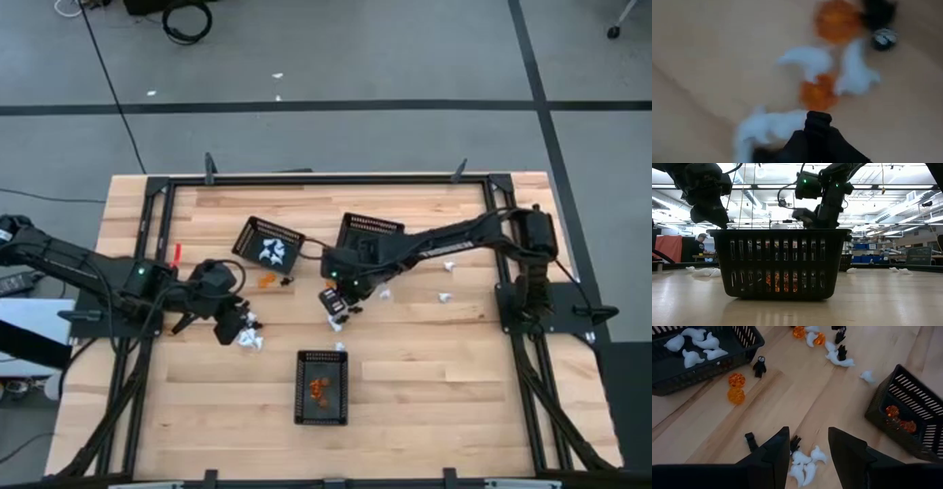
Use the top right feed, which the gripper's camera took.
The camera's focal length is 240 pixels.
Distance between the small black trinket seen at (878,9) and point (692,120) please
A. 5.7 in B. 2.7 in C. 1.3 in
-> A
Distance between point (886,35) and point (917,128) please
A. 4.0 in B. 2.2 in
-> B
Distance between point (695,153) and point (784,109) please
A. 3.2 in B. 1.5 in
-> A
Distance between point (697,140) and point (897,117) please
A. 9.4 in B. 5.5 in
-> B
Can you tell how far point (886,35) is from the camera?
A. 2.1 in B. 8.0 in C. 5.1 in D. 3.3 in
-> C
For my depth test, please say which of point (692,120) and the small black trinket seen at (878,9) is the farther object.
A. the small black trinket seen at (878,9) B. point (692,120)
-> B
